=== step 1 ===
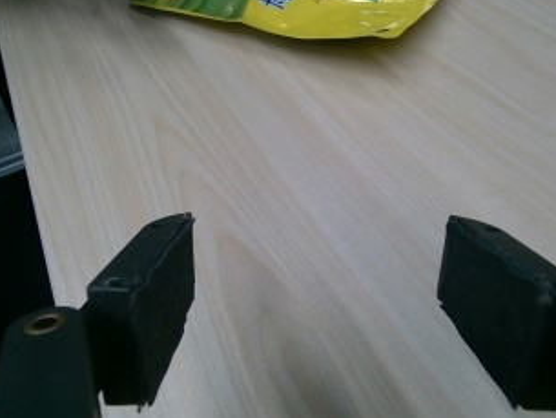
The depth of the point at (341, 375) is 13 cm.
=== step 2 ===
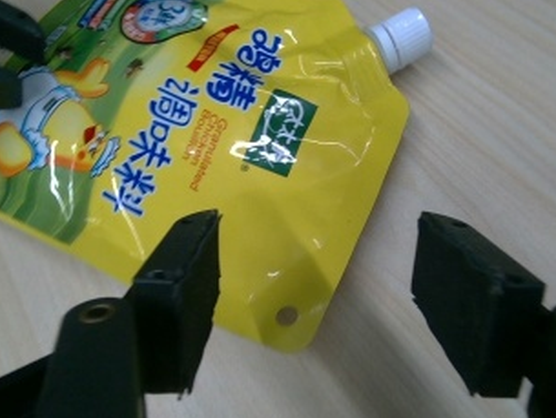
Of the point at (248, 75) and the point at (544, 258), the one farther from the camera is the point at (248, 75).
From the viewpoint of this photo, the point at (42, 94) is 18 cm away.
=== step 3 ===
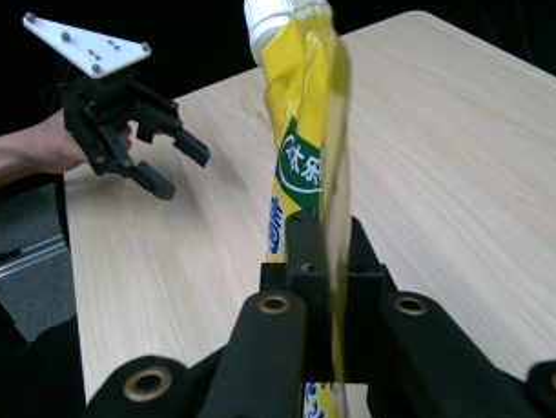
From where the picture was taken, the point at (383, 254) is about 36 cm away.
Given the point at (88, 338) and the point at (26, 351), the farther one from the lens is the point at (26, 351).
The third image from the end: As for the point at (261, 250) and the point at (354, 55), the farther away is the point at (354, 55).
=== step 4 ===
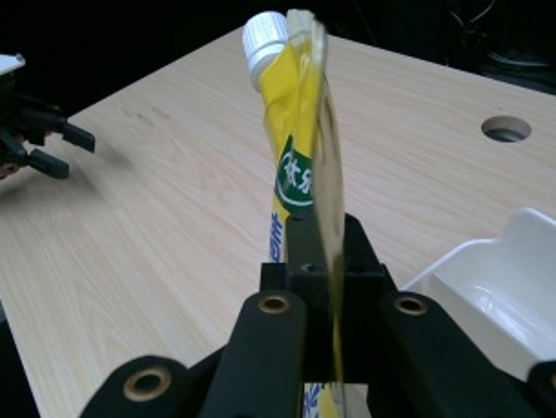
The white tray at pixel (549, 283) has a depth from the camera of 26 cm.
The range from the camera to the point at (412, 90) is 51 cm.
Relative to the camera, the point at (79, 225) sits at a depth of 46 cm.
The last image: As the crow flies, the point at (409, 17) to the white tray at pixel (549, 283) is 138 cm.
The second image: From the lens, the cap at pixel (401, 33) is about 16 cm away.
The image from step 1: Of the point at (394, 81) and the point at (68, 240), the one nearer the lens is the point at (68, 240).
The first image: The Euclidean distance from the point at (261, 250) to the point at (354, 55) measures 14 cm.
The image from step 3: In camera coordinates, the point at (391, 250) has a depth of 36 cm.
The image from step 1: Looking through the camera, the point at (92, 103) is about 23 cm away.
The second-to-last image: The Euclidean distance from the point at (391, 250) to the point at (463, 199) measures 9 cm.
